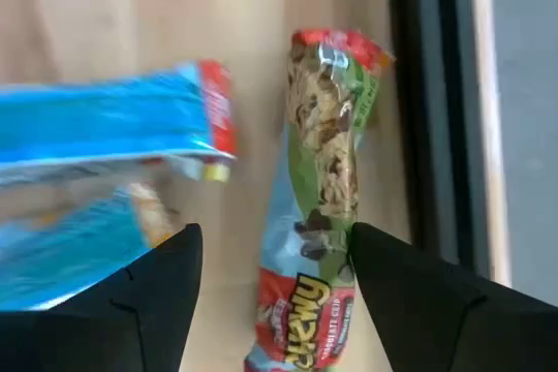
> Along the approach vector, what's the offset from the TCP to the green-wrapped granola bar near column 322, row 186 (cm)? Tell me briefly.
It's 0.5 cm.
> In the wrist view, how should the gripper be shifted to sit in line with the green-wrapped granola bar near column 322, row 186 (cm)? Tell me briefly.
Go 1.2 cm right and 1.7 cm up.
